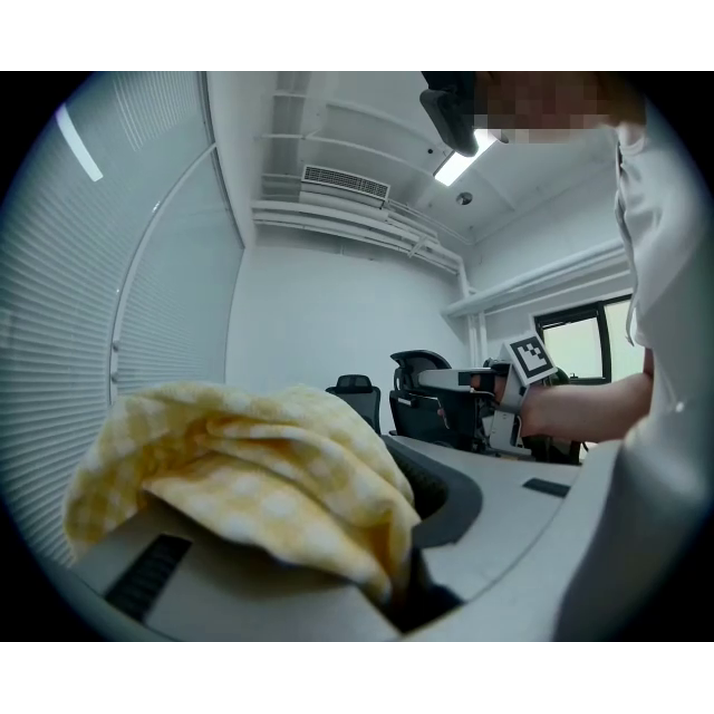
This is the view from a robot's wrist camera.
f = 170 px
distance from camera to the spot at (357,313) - 2.0 m
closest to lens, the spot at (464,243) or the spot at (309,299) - the spot at (309,299)
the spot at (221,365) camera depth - 1.2 m
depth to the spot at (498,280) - 1.8 m
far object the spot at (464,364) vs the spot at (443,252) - the spot at (464,364)
